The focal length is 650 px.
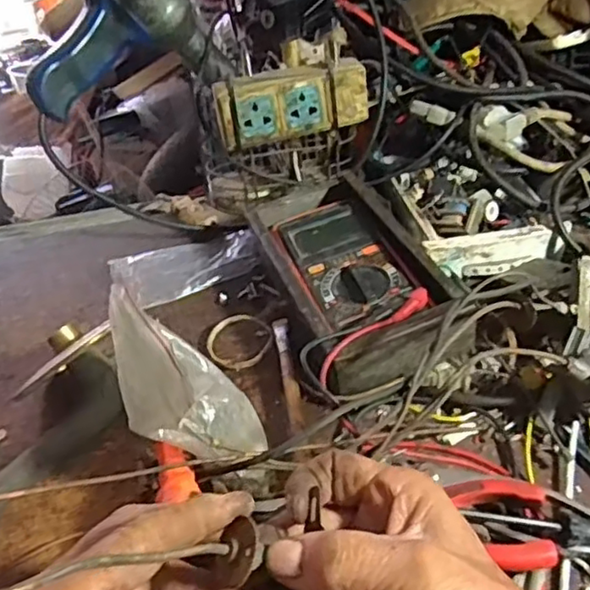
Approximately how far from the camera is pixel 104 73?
1970 millimetres

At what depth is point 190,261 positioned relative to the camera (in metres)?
0.587

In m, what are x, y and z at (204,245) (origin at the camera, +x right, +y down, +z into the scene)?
(-0.083, -0.045, 0.605)

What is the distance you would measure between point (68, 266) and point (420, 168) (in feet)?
1.105

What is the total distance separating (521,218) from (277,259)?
0.229 meters

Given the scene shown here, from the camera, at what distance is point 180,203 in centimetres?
63.9

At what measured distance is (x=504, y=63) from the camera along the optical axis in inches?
25.58

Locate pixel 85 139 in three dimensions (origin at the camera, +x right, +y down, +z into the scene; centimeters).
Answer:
(-61.3, -45.6, 194.2)

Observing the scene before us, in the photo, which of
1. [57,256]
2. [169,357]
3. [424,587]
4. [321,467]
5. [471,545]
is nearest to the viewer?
[424,587]

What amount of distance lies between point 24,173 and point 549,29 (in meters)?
1.535

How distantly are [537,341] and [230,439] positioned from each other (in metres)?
0.254

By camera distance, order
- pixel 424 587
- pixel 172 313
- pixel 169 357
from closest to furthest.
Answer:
1. pixel 424 587
2. pixel 169 357
3. pixel 172 313

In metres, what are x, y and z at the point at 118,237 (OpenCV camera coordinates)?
(-0.166, -0.054, 0.621)

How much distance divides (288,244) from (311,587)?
0.330m

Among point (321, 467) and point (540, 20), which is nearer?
point (321, 467)

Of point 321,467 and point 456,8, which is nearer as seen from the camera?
point 321,467

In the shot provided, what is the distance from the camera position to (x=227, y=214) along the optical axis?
644 millimetres

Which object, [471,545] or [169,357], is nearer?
[471,545]

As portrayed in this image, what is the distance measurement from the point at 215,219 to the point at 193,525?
409 mm

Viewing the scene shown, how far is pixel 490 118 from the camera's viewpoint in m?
0.606

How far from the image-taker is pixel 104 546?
0.243 metres

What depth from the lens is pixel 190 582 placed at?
0.924 feet

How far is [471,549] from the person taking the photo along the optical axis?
0.876ft
